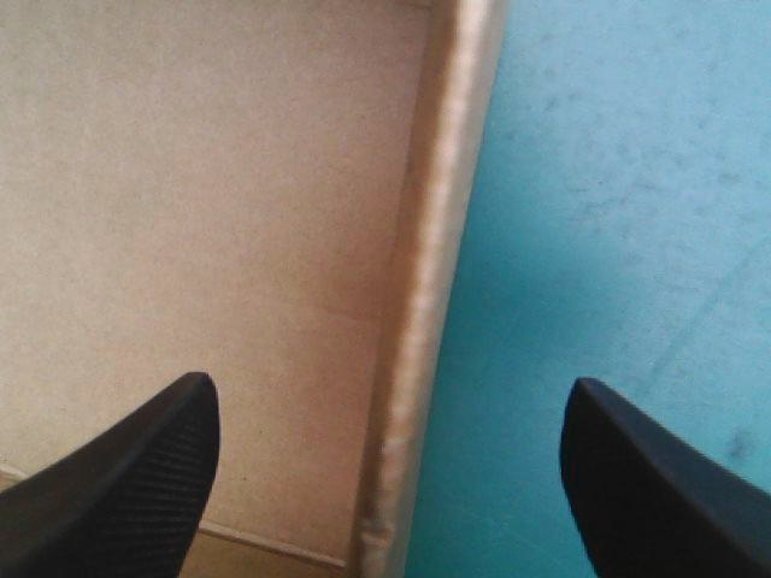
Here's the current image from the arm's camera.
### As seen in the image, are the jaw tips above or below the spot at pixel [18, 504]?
above

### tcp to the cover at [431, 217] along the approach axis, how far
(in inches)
approx. 2.5 inches

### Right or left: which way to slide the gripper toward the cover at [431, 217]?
right

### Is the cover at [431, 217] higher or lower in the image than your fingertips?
higher

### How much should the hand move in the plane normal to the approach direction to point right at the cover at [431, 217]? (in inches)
right by 0.5 inches; up by 0.9 inches

